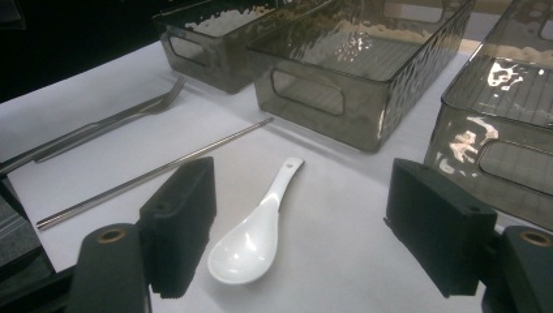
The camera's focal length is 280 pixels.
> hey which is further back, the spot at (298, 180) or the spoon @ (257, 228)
I'd go with the spot at (298, 180).
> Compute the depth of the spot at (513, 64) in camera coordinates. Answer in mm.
I'd say 351 millimeters.
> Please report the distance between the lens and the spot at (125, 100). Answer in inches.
Maybe 15.5 inches.
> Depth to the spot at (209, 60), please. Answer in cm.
I'd estimate 35.7 centimeters.
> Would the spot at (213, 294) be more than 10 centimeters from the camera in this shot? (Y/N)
Y
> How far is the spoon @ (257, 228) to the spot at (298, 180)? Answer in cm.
About 6.2 centimeters apart.
